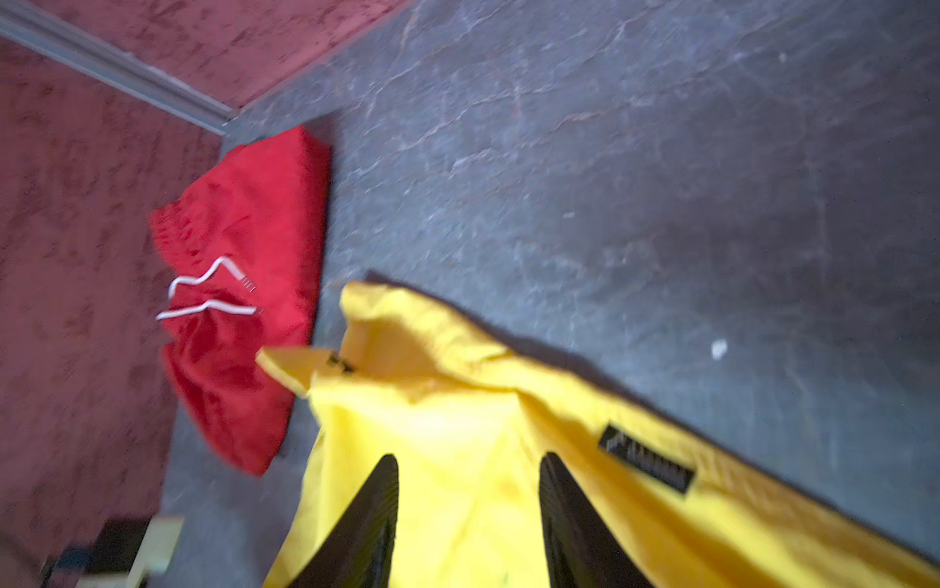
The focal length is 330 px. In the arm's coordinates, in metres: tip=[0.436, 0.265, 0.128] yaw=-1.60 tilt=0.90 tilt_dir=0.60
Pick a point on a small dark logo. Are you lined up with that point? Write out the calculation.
Small dark logo: pixel (646, 466)
Spot straight below the gripper: (572, 424)
Error right in the image ≈ 0.033 m
Error up in the image ≈ -0.014 m
Image right, in the arm's axes = (cos(yaw), sin(yaw)) = (cos(-1.60), sin(-1.60)) = (-0.029, -1.000)
Image up, in the arm's axes = (-sin(yaw), cos(yaw)) = (1.000, -0.029)
Move = error right · image right + error up · image up = 0.033 · (-0.029, -1.000) + (-0.014) · (1.000, -0.029) = (-0.015, -0.033) m
Goal = tip + move = (0.436, 0.265) + (-0.015, -0.033) = (0.421, 0.232) m
Length of the move = √((-0.015)² + (-0.033)²) = 0.036 m
Lined up (within 0.02 m)? 0.036 ≥ 0.02, so no
